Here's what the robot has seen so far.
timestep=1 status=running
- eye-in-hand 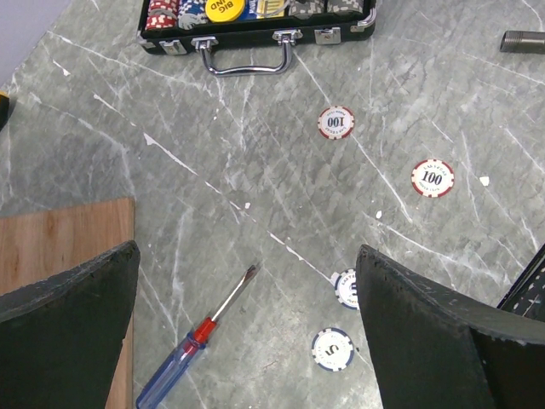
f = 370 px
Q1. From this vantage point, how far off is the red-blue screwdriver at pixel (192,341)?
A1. The red-blue screwdriver at pixel (192,341) is at a depth of 372 mm.

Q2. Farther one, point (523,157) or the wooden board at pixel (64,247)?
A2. In this photo, of point (523,157) and the wooden board at pixel (64,247), the more distant one is the wooden board at pixel (64,247).

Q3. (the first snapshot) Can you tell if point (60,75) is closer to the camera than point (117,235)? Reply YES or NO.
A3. NO

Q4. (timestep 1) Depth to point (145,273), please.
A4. Judging by eye, point (145,273) is 428 mm from the camera.

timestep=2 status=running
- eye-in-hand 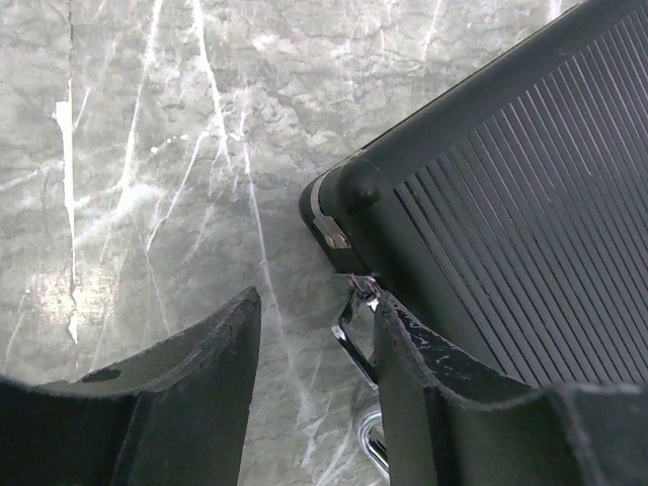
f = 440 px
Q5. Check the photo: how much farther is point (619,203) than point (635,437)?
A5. Along the viewing axis, point (619,203) lies beyond point (635,437) by 146 mm.

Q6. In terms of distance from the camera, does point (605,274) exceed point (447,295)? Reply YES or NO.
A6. YES

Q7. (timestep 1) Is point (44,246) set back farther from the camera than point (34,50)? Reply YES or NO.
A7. NO

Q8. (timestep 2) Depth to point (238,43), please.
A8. From where the picture was taken, point (238,43) is about 192 mm away.

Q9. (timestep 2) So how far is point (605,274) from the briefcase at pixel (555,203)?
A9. distance from point (605,274) to the briefcase at pixel (555,203) is roughly 39 mm

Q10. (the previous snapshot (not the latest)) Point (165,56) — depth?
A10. Point (165,56) appears at a camera distance of 497 mm.

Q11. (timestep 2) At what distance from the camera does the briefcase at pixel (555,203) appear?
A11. Seen from the camera, the briefcase at pixel (555,203) lies at a depth of 165 mm.

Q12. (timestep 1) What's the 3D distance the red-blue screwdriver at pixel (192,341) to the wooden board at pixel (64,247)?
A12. The wooden board at pixel (64,247) lies at a distance from the red-blue screwdriver at pixel (192,341) of about 210 mm.

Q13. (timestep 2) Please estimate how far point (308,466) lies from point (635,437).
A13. Taking depth into account, point (308,466) and point (635,437) are 189 mm apart.

